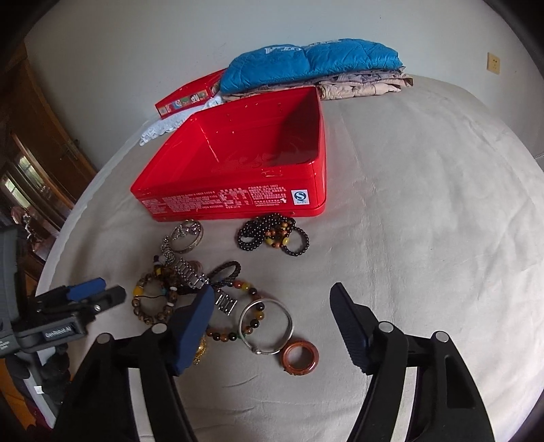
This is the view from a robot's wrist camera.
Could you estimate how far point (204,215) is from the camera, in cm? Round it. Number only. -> 25
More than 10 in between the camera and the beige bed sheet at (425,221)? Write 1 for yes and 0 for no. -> 0
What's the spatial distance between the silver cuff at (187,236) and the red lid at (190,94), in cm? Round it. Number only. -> 52
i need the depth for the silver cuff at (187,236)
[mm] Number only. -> 249
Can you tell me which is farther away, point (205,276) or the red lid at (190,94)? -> red lid at (190,94)
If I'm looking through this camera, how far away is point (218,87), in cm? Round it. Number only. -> 54
